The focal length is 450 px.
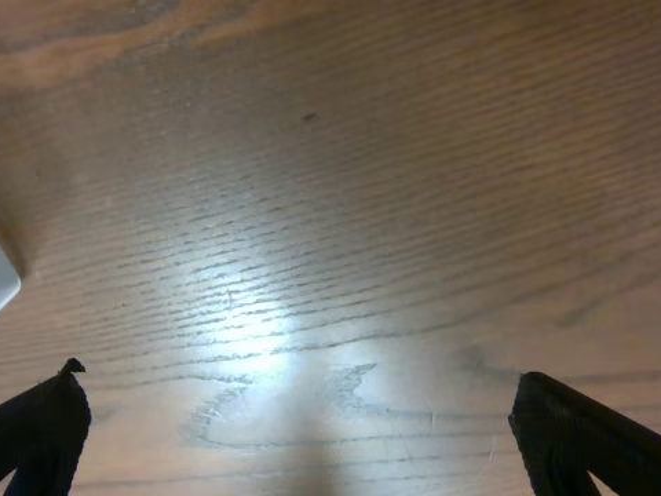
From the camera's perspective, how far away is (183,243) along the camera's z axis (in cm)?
22.3

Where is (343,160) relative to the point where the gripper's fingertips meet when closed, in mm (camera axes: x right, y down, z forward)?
(13, -75, 115)

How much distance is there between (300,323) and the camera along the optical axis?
243mm

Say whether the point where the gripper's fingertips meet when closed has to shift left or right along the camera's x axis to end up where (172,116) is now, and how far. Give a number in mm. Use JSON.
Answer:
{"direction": "left", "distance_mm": 65}

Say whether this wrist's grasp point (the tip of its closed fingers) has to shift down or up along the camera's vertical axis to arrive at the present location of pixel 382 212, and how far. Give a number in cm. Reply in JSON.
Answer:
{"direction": "up", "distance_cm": 5.2}

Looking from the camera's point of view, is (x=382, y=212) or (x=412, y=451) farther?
(x=412, y=451)

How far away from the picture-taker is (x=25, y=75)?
19.0 cm

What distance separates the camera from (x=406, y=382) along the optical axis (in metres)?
0.259

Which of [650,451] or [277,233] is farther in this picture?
[277,233]

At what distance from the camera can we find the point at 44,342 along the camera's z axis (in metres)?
0.244

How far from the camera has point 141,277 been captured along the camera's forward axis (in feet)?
0.754

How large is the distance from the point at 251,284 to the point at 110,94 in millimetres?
113

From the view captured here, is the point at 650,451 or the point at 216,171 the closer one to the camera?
the point at 650,451

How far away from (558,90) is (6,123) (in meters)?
0.251

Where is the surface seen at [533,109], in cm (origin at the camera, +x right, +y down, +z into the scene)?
(8.9, -6.1, 20.3)

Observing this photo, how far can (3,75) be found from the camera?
19.0 cm

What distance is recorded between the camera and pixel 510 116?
8.03 inches

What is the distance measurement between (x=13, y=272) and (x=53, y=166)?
6.7cm

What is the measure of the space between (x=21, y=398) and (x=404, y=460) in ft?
0.837

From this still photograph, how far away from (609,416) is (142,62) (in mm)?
203

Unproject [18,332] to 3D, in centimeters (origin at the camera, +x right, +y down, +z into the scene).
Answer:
(-17.9, 4.9, 24.1)

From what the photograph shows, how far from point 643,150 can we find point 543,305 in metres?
0.085

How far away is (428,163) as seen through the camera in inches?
8.32

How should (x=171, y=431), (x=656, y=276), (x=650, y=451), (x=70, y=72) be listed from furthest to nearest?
(x=171, y=431), (x=656, y=276), (x=70, y=72), (x=650, y=451)

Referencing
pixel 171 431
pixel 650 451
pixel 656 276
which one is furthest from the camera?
pixel 171 431

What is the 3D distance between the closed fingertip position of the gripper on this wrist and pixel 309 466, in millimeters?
216

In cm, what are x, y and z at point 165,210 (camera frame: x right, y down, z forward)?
(-8.2, -1.9, 21.6)
